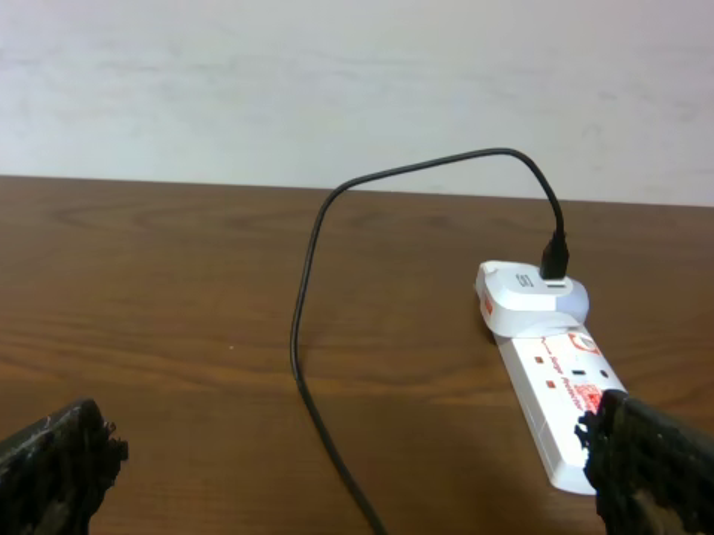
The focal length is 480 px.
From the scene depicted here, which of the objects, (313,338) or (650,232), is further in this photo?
(650,232)

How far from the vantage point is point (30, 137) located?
1.860ft

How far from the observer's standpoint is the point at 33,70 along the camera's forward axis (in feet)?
1.733

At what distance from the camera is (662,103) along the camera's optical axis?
0.565 m

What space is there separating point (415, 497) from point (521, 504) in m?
0.056

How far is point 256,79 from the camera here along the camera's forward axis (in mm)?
539

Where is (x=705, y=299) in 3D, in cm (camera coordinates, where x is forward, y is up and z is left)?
(43.1, -2.8, -30.5)

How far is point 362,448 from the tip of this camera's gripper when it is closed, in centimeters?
20.3

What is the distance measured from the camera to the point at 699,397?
1.091 ft

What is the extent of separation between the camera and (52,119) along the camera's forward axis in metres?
0.556

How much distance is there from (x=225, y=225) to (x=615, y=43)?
468 millimetres

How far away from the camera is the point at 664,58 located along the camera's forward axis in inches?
21.23

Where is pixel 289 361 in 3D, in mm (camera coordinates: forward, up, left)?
(344, -67, 49)

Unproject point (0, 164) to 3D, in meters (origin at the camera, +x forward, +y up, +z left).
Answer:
(0.583, 0.130, 0.447)

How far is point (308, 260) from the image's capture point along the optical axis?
0.434 meters

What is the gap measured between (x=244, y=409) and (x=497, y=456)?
0.512 ft

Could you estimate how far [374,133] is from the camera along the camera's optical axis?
1.881ft

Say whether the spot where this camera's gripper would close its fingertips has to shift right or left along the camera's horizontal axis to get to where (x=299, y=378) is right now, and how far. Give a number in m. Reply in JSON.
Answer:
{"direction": "left", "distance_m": 0.035}

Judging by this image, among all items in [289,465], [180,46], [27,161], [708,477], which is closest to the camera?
[708,477]

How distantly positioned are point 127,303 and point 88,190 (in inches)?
10.31

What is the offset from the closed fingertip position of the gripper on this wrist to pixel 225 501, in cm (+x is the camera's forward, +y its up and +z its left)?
(15.7, -9.0, 6.6)

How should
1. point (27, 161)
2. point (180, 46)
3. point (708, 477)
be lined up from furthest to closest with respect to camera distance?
point (27, 161) > point (180, 46) > point (708, 477)

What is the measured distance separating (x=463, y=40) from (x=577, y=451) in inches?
17.05

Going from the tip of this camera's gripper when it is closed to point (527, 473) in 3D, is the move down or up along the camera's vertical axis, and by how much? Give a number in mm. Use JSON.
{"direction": "down", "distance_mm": 82}

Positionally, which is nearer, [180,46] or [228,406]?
[228,406]

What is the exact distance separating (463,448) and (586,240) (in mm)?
321
